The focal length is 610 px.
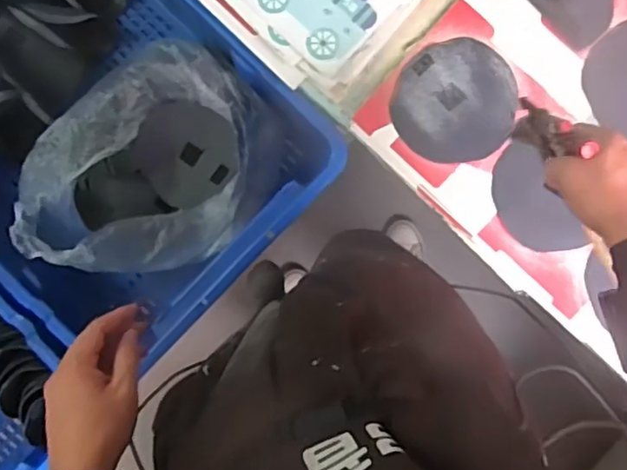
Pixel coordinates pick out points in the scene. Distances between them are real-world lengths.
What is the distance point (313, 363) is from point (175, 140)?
466 millimetres

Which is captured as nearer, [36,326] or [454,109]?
[454,109]

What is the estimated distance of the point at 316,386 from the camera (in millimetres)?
456

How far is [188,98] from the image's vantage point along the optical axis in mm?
798

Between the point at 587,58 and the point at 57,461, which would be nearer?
the point at 57,461

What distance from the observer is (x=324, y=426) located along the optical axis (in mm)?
427

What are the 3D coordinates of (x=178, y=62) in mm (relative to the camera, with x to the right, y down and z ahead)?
(-179, -232, 795)

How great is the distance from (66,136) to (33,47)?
19.3cm

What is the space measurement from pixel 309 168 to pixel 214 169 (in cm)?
17.0

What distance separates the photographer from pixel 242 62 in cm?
80.8

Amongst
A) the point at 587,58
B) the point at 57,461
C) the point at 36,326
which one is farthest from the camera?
the point at 36,326

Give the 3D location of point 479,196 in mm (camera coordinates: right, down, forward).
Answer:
(204, -48, 740)

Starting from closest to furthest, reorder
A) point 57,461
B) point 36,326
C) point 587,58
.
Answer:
point 57,461
point 587,58
point 36,326

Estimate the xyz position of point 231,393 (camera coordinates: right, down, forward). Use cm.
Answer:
(-6.5, 12.5, 50.1)

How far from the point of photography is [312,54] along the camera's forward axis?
0.730 metres

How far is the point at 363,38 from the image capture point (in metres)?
0.726

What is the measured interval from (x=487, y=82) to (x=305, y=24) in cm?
23.4

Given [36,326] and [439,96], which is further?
[36,326]

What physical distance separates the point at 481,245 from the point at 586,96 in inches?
8.74

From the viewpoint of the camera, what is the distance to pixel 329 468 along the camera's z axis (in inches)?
13.40

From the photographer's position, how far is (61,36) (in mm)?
833

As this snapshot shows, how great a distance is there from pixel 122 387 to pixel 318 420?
0.186 metres

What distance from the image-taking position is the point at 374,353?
1.558ft
